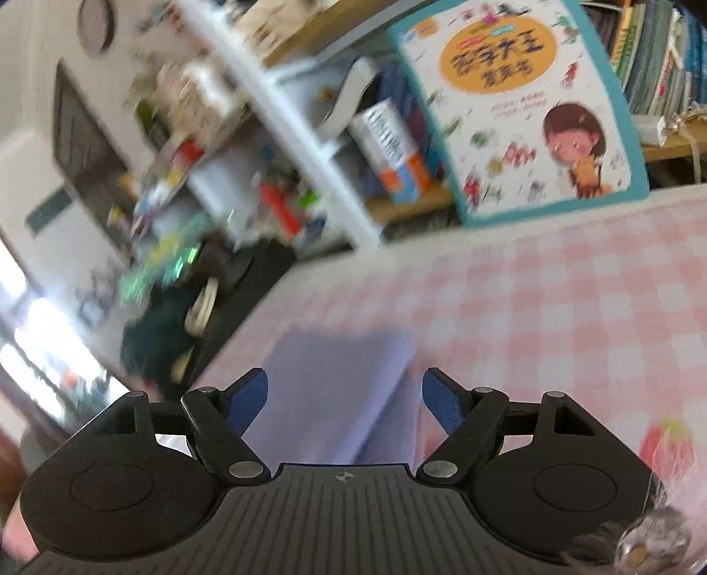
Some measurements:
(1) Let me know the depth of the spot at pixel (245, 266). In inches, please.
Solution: Approximately 24 inches.
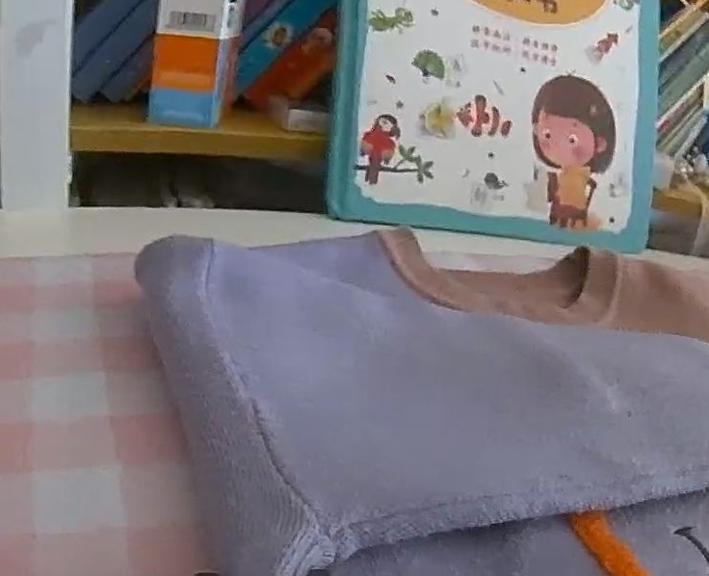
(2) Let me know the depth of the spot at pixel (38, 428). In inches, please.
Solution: Approximately 8 inches.
